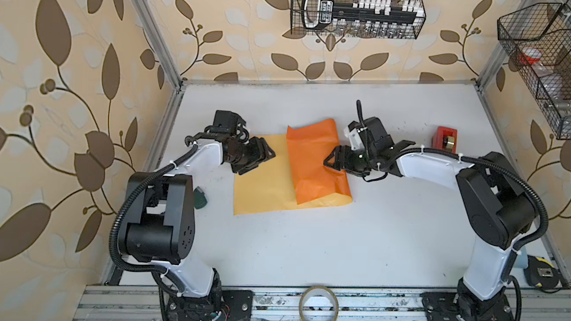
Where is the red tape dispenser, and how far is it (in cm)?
(444, 138), 97.9 cm
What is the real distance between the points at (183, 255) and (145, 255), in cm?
5.3
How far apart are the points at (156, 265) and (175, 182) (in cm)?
14.7
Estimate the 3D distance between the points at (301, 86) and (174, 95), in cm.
50.1
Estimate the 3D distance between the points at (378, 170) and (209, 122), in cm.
41.2
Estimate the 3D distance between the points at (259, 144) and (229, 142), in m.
0.145
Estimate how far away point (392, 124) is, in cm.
109.6
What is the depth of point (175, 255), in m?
0.464
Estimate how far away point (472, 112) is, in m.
1.142
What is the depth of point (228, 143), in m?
0.703
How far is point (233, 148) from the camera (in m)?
0.746
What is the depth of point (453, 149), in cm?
96.9
